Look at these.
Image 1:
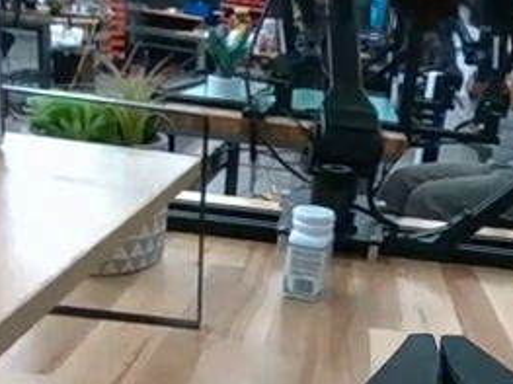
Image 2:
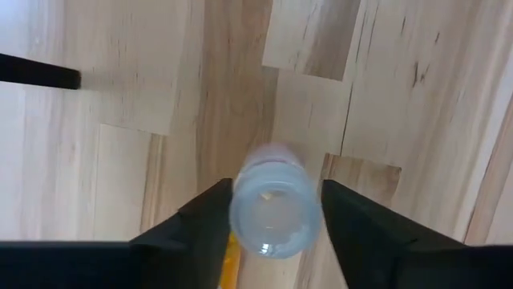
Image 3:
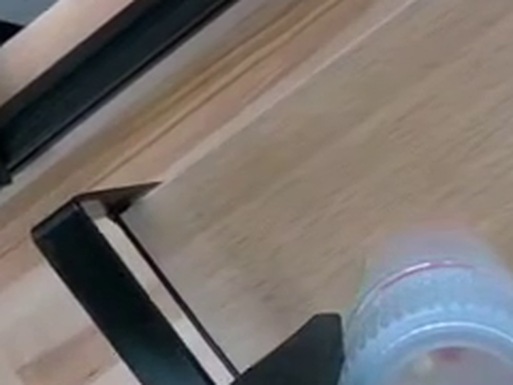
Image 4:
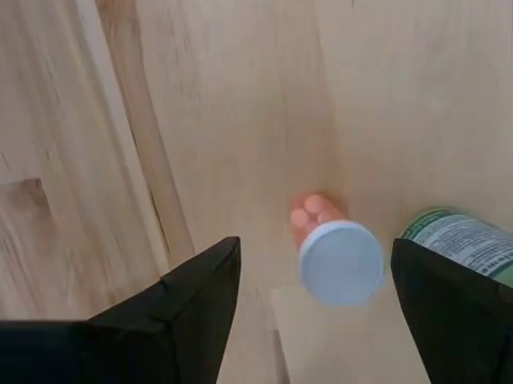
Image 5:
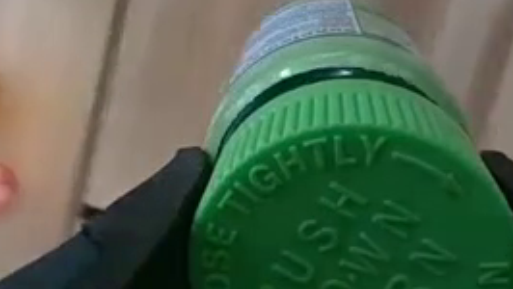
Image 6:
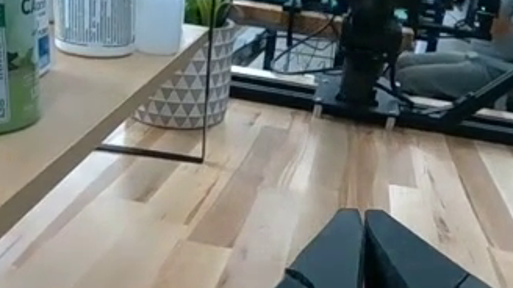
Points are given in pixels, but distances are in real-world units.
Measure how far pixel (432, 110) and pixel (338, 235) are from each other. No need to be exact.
71 centimetres

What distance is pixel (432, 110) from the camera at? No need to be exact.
75 centimetres

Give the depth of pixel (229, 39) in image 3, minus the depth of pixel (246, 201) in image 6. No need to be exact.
-19 centimetres

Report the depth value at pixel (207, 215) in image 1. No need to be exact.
81 centimetres

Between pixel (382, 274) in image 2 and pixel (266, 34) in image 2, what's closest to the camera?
pixel (382, 274) in image 2

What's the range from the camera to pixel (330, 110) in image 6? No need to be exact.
75 centimetres

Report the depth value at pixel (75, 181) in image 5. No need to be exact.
44 centimetres

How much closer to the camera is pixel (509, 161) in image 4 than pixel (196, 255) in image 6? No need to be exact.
24 centimetres

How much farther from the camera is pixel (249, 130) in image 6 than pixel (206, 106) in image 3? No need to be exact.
35 centimetres

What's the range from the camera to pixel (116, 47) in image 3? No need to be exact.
30 centimetres

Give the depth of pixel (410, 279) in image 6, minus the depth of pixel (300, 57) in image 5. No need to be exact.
-3 centimetres

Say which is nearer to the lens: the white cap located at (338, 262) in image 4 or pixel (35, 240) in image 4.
the white cap located at (338, 262) in image 4

